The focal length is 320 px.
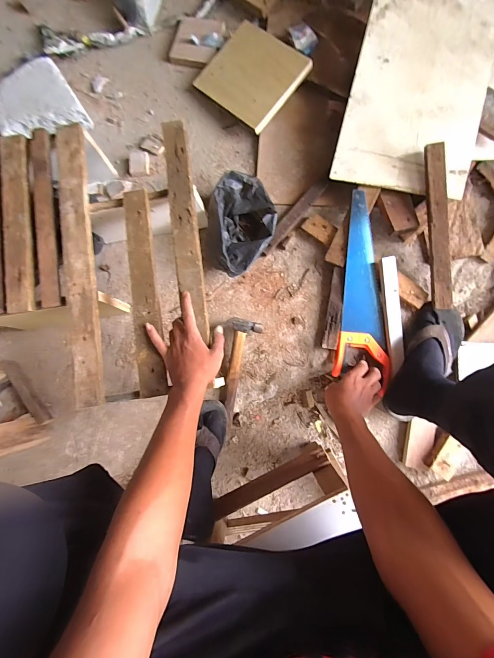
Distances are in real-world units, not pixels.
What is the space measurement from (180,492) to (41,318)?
0.442 meters

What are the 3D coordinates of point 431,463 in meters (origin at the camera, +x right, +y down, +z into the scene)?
(0.379, 0.276, 0.650)

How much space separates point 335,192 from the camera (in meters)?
0.724

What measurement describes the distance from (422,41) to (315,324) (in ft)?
2.051

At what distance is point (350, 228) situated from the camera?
687 mm

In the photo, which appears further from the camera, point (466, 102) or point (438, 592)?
point (466, 102)

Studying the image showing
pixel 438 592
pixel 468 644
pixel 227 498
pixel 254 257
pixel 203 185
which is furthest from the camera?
pixel 203 185

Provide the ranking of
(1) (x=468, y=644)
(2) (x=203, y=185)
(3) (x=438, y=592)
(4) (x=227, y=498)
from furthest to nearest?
(2) (x=203, y=185) > (4) (x=227, y=498) > (3) (x=438, y=592) > (1) (x=468, y=644)

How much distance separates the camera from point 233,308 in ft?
2.376

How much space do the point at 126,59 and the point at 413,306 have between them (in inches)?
37.85

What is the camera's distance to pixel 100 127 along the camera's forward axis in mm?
810

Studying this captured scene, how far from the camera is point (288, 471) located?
2.001 ft

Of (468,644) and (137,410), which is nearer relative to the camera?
(468,644)

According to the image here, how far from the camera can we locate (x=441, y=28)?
25.65 inches

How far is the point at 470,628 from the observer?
23.6 cm

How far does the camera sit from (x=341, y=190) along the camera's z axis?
0.718 m

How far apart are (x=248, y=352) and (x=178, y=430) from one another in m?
0.320

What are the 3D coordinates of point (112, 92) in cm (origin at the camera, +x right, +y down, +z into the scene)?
(-35.0, -61.6, 82.4)

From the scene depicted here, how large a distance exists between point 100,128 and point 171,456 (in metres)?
0.846

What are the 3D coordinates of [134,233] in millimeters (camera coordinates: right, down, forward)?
(-205, -175, 578)

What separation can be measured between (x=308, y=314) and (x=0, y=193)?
0.671 metres

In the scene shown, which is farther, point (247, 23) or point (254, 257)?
point (247, 23)

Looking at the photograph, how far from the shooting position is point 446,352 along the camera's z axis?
0.645m
